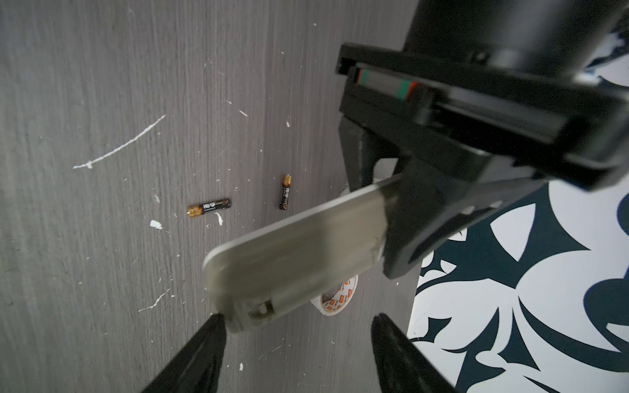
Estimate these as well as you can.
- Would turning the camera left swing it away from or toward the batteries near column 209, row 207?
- Toward.
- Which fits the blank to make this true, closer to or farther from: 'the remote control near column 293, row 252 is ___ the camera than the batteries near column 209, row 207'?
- Closer to.
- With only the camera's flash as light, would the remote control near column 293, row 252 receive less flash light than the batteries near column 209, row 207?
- No.
